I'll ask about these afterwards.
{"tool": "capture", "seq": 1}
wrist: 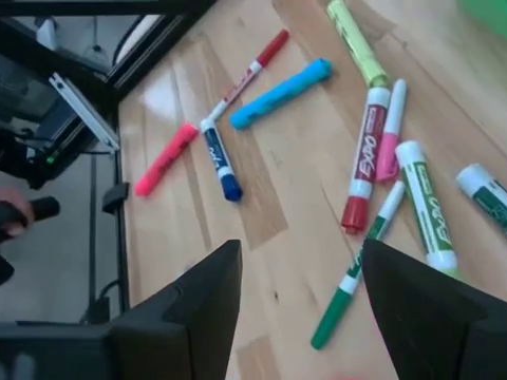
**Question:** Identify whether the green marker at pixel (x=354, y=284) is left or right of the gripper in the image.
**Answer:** right

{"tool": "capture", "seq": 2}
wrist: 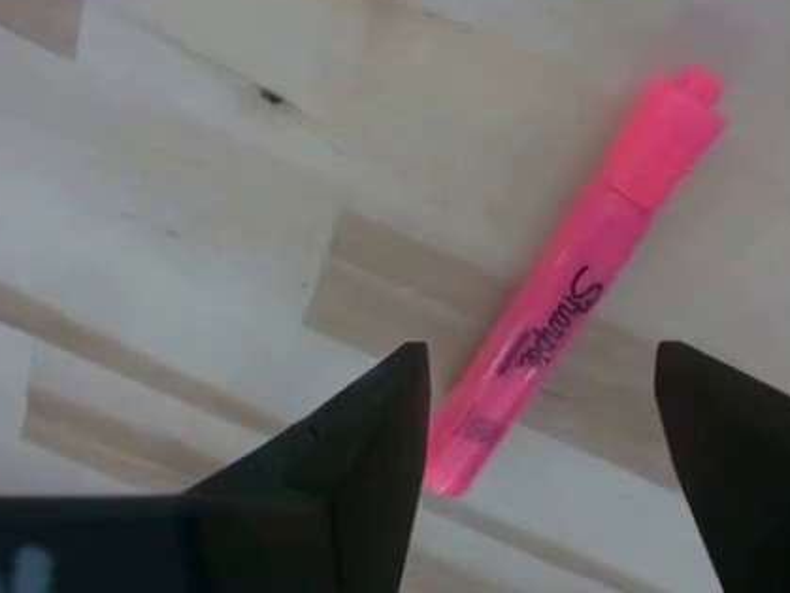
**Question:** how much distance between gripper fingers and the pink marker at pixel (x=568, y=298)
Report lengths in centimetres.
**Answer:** roughly 3.1cm

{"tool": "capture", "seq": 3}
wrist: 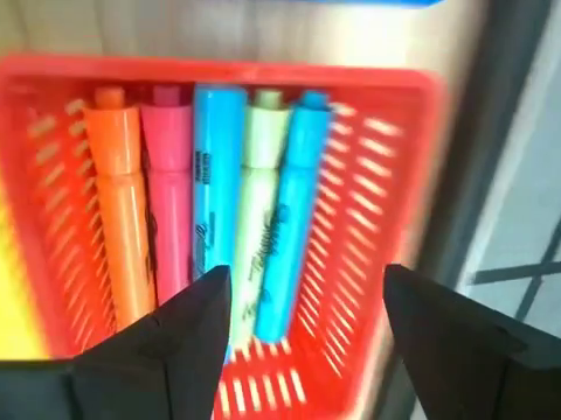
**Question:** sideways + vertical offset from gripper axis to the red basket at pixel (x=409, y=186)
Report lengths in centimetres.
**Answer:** right 3.3cm; up 2.2cm

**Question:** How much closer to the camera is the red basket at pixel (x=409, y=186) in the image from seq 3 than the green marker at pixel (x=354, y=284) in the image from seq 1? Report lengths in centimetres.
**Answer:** 12.5cm

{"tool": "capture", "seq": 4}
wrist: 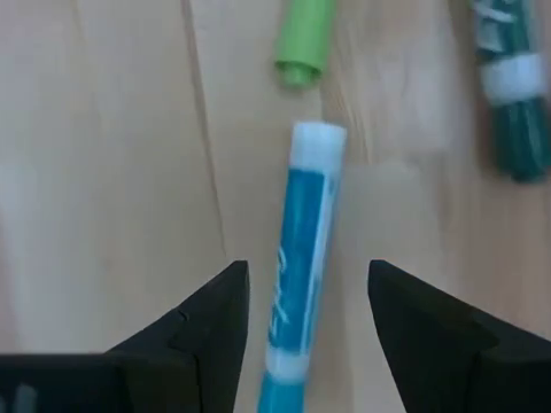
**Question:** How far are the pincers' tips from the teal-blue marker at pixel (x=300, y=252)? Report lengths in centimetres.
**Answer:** roughly 1.7cm

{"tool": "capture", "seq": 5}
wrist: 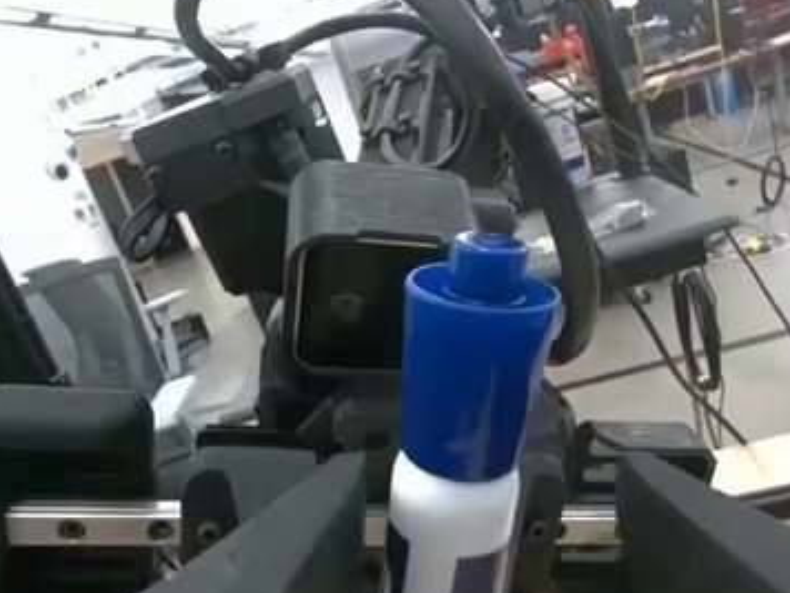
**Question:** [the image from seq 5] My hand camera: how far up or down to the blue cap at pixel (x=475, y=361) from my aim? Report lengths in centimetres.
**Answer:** up 2.3cm

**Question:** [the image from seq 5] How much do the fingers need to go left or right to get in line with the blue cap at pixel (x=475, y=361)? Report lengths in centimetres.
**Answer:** left 0.4cm

